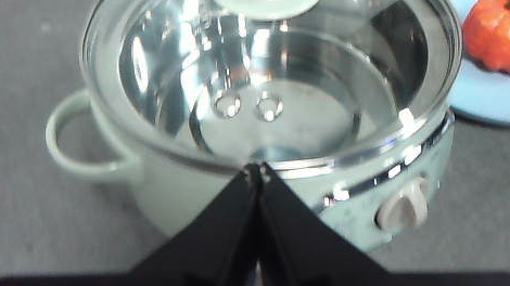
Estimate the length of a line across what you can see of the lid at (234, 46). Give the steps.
Physical size ≈ 23.0 cm
Opposite edges: (84, 44), (460, 51)
Apparent size = sqrt((460 - 84)^2 + (51 - 44)^2) = 376 px
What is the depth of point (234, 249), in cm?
9.0
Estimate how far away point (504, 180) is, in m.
0.389
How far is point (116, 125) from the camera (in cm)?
27.5
